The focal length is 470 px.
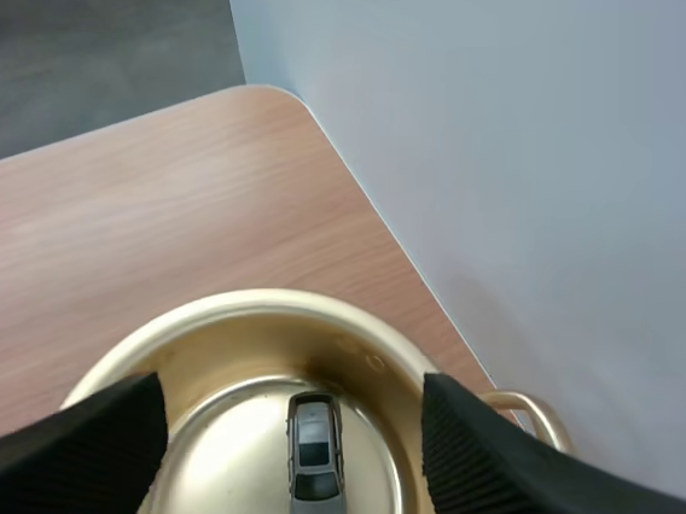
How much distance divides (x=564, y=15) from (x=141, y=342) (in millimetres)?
167

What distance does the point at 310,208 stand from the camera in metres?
0.29

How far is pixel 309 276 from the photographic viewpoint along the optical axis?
0.27 meters

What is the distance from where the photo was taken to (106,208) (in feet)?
0.93

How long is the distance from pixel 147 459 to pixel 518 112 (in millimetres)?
141

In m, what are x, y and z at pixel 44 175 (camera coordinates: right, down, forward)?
(-0.187, -0.051, 0.293)

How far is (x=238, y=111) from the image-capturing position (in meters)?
0.33

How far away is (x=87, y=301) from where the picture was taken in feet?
0.84

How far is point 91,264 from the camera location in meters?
0.27

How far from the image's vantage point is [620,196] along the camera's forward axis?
0.407 feet

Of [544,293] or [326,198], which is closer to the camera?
[544,293]

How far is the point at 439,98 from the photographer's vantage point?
0.594 feet

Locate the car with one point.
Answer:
(315, 465)

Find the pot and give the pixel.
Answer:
(260, 307)

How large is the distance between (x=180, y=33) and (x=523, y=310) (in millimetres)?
1527

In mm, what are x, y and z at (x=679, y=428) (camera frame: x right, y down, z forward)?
(102, 52, 139)

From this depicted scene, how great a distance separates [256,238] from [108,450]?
0.20 meters

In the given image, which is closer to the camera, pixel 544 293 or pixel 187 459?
pixel 544 293
